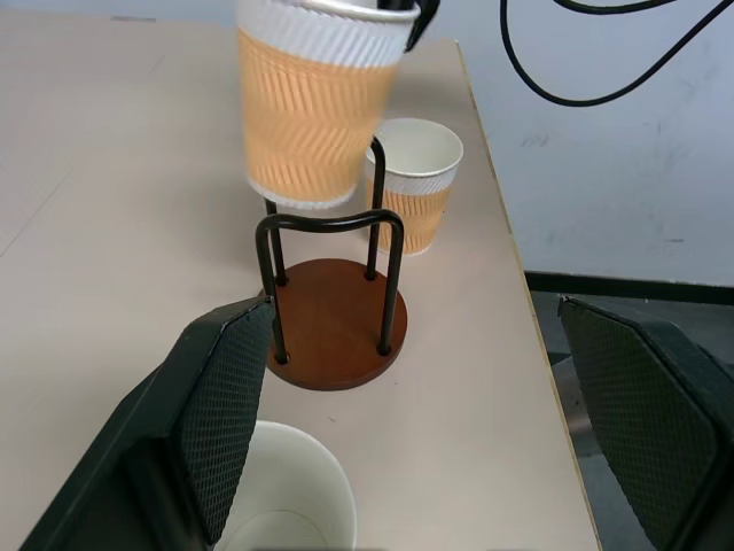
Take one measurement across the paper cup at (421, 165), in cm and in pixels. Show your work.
Actual size ≈ 9.6 cm
Opposite edges: (418, 119), (429, 246)
Size in pixels = √((429 − 418)² + (246 − 119)²) = 127 px
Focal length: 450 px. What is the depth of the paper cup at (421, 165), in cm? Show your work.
Depth = focal length × actual size / size in pixels = 450 × 9.6 / 127 = 34.0 cm
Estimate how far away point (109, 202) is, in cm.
37.6
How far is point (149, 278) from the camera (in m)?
0.325
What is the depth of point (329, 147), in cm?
21.0
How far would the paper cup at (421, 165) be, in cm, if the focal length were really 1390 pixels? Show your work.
Depth = focal length × actual size / size in pixels = 1390 × 9.6 / 127 = 105.1 cm
